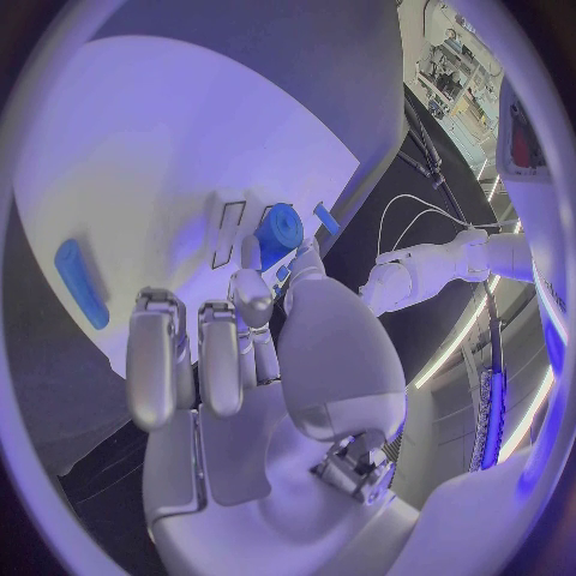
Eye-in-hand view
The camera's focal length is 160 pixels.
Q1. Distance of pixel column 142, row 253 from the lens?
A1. The camera sees pixel column 142, row 253 at a depth of 3.1 inches.

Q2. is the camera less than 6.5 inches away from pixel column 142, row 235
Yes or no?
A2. Yes.

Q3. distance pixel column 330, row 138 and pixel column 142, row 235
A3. Pixel column 330, row 138 and pixel column 142, row 235 sit about 7.3 inches from each other.

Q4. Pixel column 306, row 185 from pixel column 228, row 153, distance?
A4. Going straight from pixel column 306, row 185 to pixel column 228, row 153 covers 4.6 inches.

